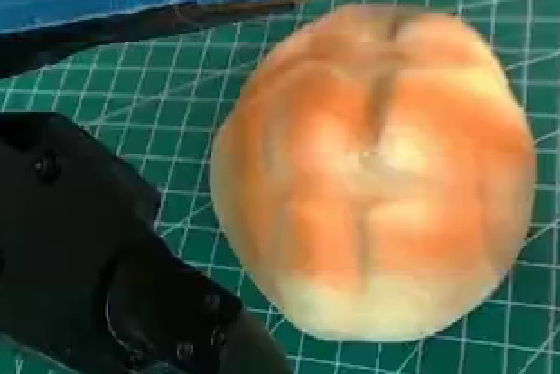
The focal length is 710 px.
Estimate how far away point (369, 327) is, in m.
0.139
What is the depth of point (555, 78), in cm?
18.4
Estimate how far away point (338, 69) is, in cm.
14.1
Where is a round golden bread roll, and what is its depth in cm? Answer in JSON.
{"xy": [373, 161], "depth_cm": 13.1}
